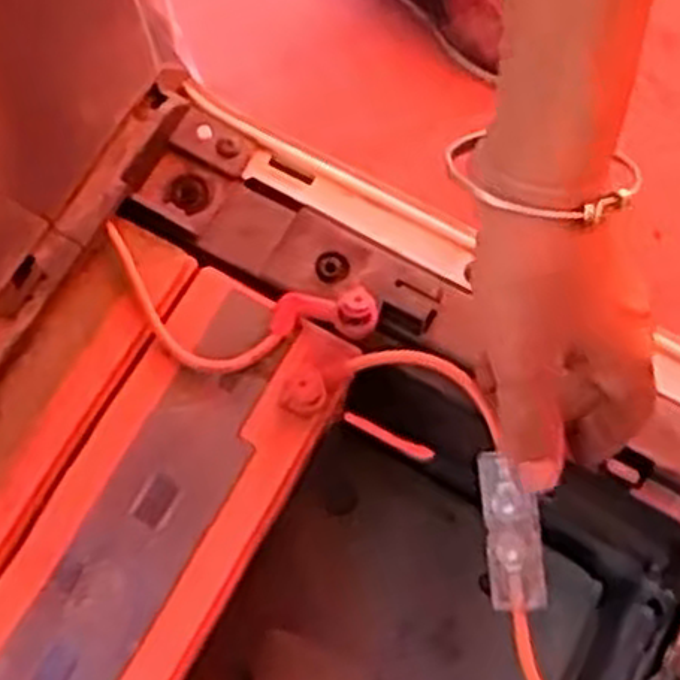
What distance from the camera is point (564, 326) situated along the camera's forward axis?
0.330m

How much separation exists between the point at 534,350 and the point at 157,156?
20.8 centimetres

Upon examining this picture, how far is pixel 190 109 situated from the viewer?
473 mm

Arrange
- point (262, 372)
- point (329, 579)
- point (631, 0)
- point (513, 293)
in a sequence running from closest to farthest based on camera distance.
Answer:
1. point (631, 0)
2. point (513, 293)
3. point (262, 372)
4. point (329, 579)

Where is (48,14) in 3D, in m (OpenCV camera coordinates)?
(-0.122, -0.136, 0.452)

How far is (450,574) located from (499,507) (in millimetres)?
186

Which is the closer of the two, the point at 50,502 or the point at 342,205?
the point at 50,502

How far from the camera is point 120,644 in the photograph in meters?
0.395

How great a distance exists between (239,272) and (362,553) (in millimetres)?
200

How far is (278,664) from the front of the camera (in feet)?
1.844

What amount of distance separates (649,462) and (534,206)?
0.521 ft

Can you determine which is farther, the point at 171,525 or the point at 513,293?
the point at 171,525

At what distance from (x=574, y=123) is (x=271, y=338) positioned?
0.565ft

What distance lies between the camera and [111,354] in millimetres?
429

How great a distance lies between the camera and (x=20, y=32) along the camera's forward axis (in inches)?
17.52

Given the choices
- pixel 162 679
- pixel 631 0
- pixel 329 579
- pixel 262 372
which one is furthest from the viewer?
pixel 329 579

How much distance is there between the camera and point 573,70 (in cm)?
29.9

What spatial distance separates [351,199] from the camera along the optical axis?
0.470 m

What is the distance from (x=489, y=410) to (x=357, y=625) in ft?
0.669

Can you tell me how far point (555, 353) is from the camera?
13.20 inches

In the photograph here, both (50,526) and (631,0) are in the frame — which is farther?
(50,526)

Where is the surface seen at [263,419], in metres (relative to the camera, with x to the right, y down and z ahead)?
(-0.030, 0.030, 0.429)

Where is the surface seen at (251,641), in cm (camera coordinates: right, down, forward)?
(-4.5, 15.4, 57.2)
